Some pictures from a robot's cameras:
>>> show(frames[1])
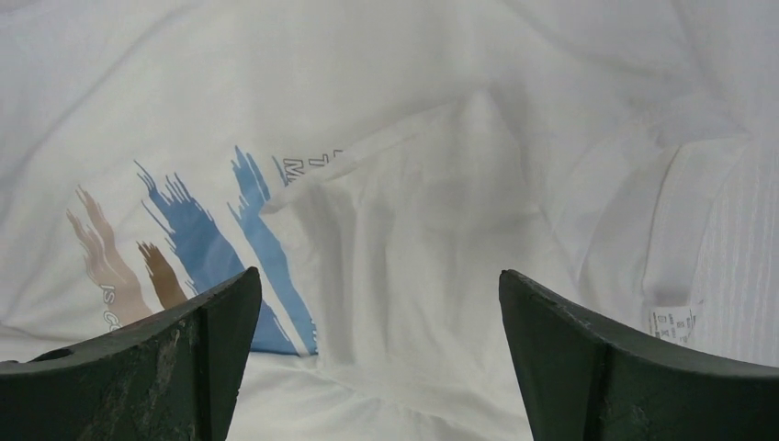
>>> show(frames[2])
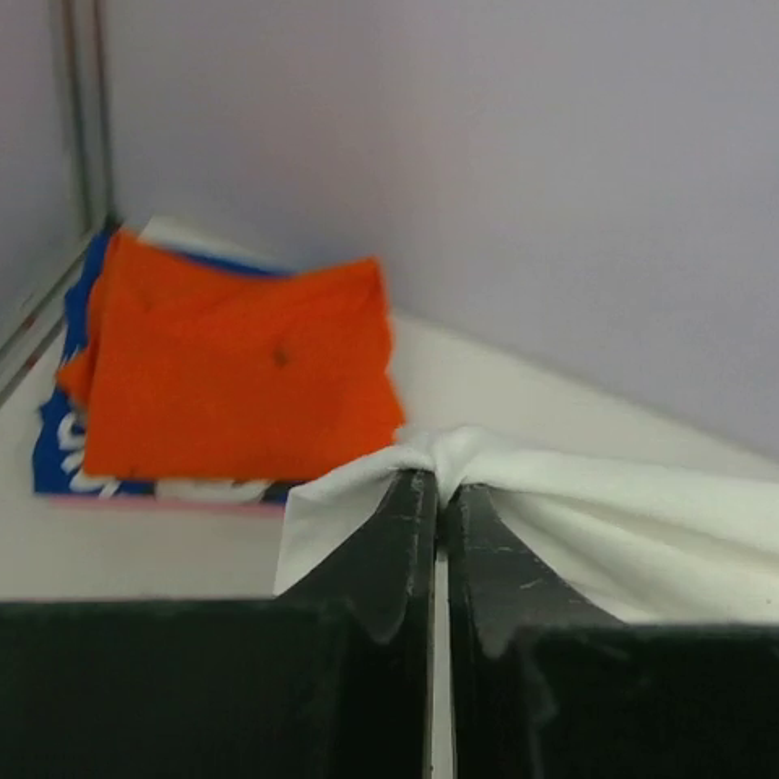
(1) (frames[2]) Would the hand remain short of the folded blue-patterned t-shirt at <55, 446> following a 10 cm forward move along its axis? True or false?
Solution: true
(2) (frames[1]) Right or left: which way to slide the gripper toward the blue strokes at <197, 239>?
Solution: left
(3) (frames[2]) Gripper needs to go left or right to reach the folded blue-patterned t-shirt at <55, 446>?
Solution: left
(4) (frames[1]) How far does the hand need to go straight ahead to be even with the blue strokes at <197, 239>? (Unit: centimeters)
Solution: 8.5 cm
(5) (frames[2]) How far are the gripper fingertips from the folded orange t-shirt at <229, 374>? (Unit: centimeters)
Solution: 42.0 cm
